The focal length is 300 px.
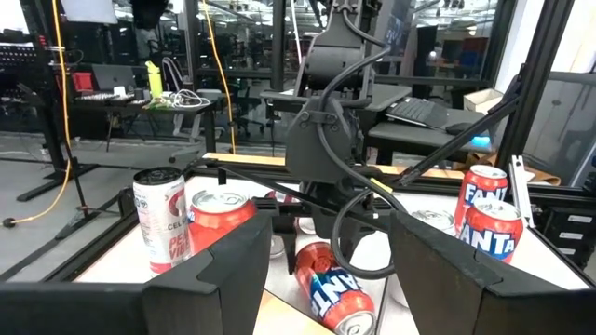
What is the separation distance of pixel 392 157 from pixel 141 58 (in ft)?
10.355

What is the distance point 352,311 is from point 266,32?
11.163 ft

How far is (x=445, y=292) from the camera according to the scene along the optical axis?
0.233 ft

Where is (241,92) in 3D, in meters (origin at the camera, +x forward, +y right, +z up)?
(3.461, -0.680, 0.895)

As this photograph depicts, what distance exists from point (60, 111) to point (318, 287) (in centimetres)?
233.1

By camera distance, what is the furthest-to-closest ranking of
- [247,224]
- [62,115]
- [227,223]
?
[62,115] > [227,223] > [247,224]

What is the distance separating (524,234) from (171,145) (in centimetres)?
347.3

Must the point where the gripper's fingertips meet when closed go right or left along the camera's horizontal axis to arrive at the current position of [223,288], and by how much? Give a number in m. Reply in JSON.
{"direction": "left", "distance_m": 0.025}

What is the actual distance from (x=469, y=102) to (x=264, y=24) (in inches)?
86.53

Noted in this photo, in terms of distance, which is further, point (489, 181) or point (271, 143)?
point (271, 143)

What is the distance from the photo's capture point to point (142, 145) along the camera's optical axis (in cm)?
340.9

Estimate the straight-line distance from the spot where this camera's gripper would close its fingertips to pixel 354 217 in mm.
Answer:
199

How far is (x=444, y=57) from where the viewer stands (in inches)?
129.72

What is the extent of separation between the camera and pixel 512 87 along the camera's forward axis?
0.610 m

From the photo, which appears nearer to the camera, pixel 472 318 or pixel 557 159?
pixel 472 318

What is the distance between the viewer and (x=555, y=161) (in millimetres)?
1078

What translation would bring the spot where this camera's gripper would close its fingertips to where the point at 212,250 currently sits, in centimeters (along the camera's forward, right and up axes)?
(-3.7, -3.1, 0.0)

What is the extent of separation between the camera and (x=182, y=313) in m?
0.043

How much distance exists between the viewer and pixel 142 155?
122.43 inches

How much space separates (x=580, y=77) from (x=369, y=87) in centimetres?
118.3

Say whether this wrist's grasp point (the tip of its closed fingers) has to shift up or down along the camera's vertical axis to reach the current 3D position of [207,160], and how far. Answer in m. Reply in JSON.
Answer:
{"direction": "up", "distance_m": 0.045}

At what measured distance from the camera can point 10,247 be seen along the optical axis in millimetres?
1765

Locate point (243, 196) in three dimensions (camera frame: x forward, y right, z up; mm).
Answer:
(293, -56, -26)

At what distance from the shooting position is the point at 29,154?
302.5 cm

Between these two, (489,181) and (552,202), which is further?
(552,202)

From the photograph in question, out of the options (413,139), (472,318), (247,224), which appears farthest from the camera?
(413,139)

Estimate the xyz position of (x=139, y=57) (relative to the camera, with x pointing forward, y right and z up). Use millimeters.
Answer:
(3129, -1691, 1186)
